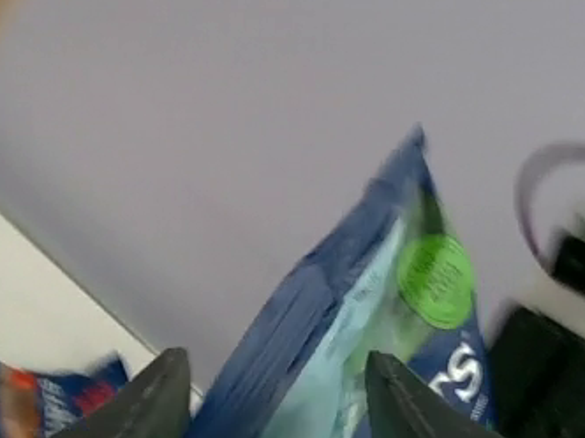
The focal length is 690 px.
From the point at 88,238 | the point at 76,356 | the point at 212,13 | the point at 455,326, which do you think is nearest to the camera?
the point at 455,326

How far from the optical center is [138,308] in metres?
0.965

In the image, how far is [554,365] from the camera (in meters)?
0.314

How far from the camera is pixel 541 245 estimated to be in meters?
0.846

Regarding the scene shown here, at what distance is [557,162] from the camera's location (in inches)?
32.16

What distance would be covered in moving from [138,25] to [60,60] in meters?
0.120

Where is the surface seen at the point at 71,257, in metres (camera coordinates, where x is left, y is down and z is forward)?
(0.303, 0.054, 0.938)

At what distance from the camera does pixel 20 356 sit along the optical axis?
0.737m

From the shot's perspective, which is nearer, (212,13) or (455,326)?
(455,326)

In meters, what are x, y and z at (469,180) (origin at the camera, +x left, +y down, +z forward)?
(-0.216, -0.046, 0.844)

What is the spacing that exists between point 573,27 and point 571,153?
14.2 cm

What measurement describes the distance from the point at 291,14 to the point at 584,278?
0.596 m

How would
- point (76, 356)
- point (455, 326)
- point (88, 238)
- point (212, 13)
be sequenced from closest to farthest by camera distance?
point (455, 326), point (76, 356), point (212, 13), point (88, 238)

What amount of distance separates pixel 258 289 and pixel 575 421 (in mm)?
654

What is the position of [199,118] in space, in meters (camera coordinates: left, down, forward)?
(0.119, -0.128, 0.893)

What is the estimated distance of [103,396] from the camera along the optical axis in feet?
2.387

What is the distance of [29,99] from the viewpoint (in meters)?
0.935

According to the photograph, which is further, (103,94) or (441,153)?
(103,94)

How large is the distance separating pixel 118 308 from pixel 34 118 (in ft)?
0.928

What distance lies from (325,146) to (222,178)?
0.142 meters

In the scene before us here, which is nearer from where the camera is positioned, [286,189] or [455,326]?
[455,326]

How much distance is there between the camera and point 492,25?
0.796m

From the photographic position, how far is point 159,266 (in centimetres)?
95.8
